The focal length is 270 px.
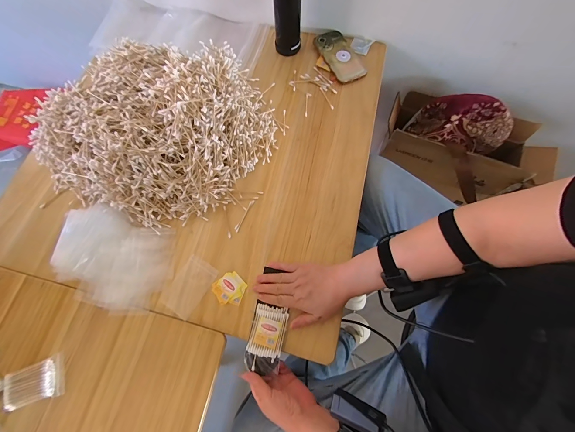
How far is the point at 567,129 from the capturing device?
2.696 ft

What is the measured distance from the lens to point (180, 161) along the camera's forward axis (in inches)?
21.17

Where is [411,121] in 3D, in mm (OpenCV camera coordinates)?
(395, -302, 869)

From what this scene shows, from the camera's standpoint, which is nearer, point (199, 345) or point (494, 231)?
point (494, 231)

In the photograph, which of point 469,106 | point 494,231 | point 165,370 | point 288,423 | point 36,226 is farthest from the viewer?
point 469,106

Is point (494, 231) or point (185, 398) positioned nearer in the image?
point (494, 231)

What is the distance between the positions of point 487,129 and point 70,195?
3.506 feet

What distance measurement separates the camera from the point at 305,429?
0.41m

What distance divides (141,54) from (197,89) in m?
0.16

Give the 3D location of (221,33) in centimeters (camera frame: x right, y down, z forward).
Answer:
(-17.8, -49.1, 70.3)

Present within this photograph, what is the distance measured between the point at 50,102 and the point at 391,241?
2.286 ft

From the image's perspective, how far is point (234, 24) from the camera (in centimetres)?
71.4

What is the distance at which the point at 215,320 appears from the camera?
494mm

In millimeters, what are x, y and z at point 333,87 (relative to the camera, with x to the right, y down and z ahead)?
(112, -312, 649)

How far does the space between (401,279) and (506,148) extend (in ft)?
2.35

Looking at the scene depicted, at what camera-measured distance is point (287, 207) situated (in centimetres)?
55.8

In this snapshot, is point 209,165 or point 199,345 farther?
point 209,165

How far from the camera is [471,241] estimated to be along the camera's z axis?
34.6 cm

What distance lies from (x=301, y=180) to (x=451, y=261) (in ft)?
1.02

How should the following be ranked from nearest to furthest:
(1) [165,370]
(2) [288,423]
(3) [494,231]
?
(3) [494,231] → (2) [288,423] → (1) [165,370]

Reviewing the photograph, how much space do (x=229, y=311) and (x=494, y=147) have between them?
85.7cm

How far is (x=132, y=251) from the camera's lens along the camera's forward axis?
0.51 metres

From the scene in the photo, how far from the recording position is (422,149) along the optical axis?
79.8 cm
